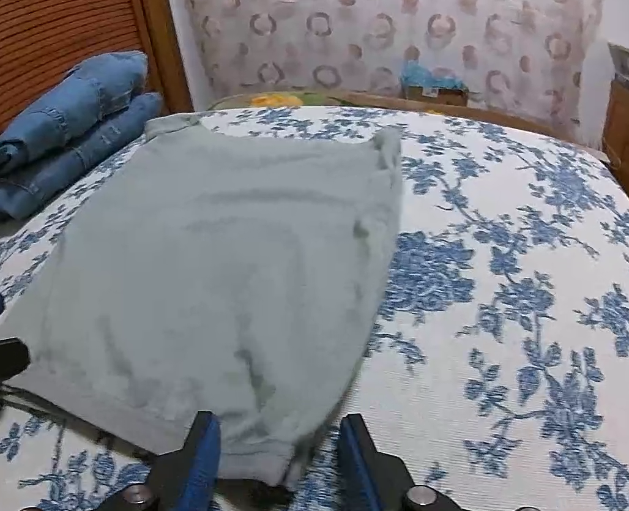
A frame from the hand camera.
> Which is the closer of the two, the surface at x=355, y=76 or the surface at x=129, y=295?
the surface at x=129, y=295
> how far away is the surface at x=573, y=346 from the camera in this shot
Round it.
approximately 0.14 meters
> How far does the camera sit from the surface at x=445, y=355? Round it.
approximately 0.14 meters
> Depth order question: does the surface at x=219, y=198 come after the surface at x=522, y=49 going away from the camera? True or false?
false
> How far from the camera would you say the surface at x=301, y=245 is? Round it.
approximately 0.19 meters
